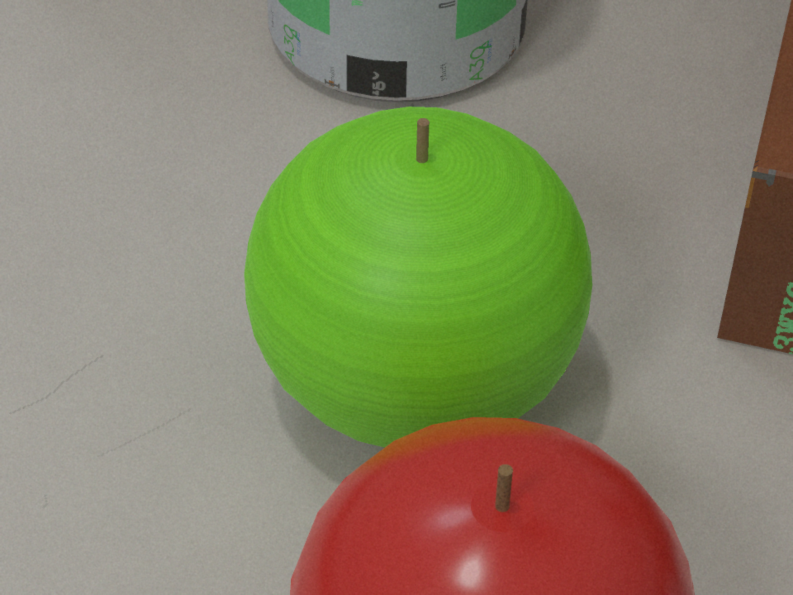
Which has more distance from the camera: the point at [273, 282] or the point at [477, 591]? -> point at [273, 282]
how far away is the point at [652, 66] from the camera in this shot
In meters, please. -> 0.507
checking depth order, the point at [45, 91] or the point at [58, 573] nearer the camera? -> point at [58, 573]
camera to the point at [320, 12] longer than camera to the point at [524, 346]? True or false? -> True
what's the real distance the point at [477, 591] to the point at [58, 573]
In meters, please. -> 0.120
